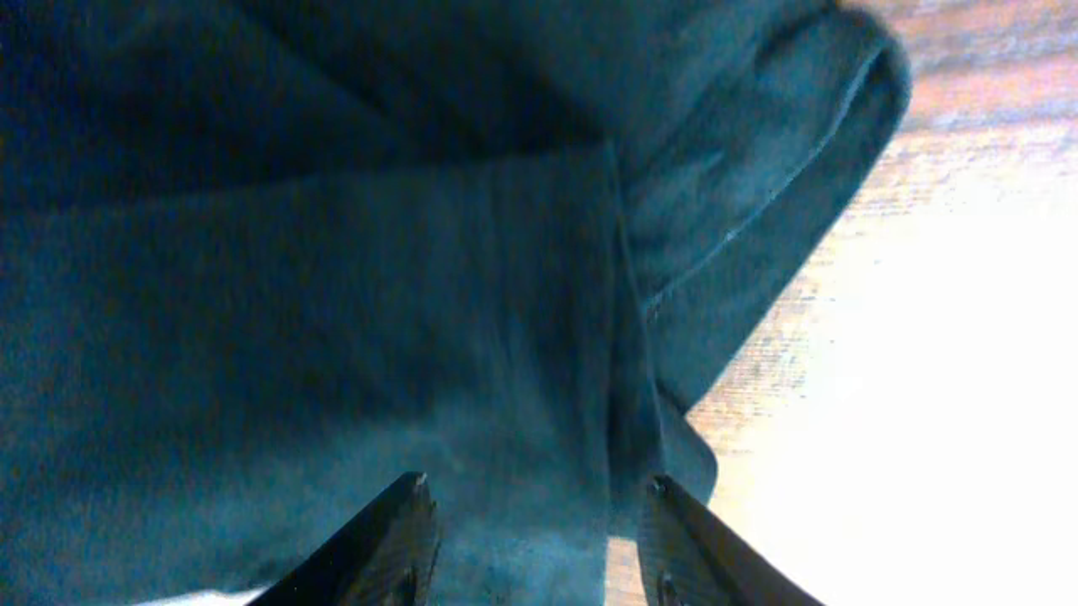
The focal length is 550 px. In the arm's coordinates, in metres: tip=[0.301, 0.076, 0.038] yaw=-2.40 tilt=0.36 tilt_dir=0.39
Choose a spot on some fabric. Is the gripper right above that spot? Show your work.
Fabric: pixel (364, 148)
Spot straight below the gripper: (596, 390)
Offset right in the image: about -0.058 m
Offset up in the image: about 0.057 m
Image right, in the arm's axes = (cos(yaw), sin(yaw)) = (cos(-2.40), sin(-2.40)) = (-0.737, -0.675)
Image up, in the arm's axes = (-sin(yaw), cos(yaw)) = (0.675, -0.737)
Move = offset right * image right + offset up * image up = -0.058 * (-0.737, -0.675) + 0.057 * (0.675, -0.737) = (0.081, -0.003) m
Goal = tip + move = (0.301, 0.076) + (0.081, -0.003) = (0.382, 0.073) m
Distance to move = sqrt(0.081^2 + (-0.003)^2) = 0.081 m
Lined up (within 0.02 m)? 0.081 >= 0.02, so no
